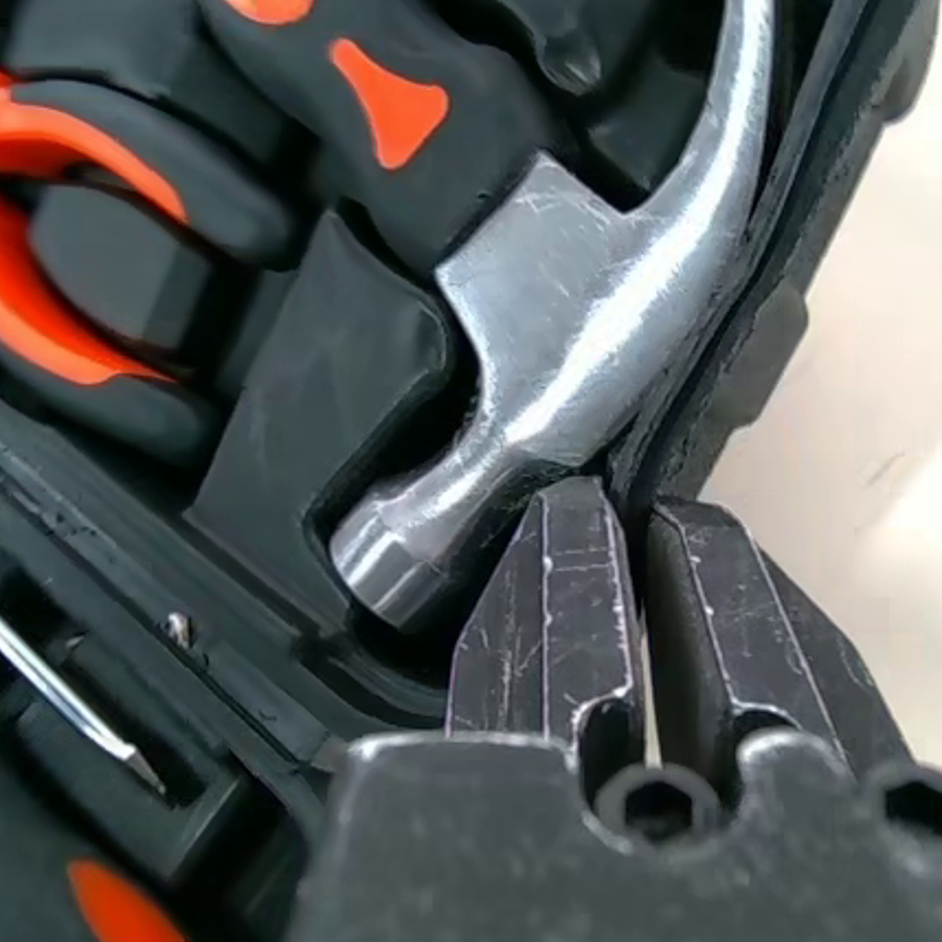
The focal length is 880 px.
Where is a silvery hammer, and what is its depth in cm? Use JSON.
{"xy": [574, 361], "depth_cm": 10.1}
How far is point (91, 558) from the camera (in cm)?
12.8
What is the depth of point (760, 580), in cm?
7.8
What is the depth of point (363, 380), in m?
0.112
